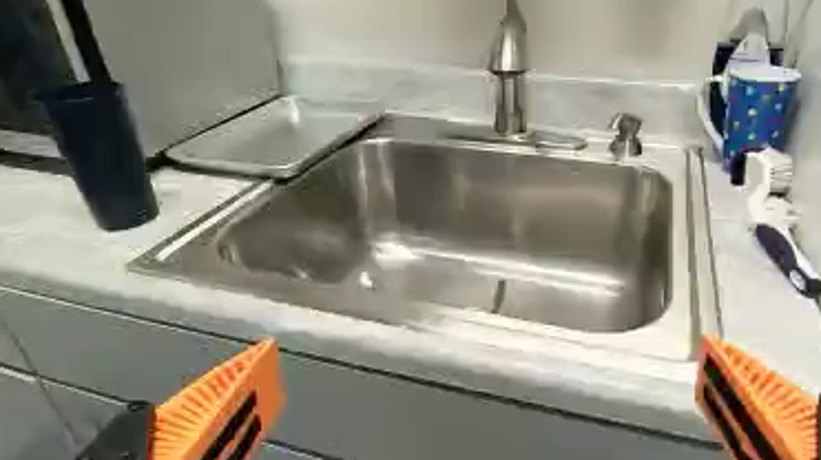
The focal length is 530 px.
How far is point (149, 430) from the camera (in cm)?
12.4
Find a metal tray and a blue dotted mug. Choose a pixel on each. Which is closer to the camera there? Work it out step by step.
Metal tray: at (279, 138), depth: about 91.4 cm
Blue dotted mug: at (757, 89), depth: about 70.0 cm
Comparison: 70.0 < 91.4
Closer: blue dotted mug
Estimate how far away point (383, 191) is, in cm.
95.1
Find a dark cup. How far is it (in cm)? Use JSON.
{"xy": [94, 131], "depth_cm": 58.5}
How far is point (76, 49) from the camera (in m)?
0.658
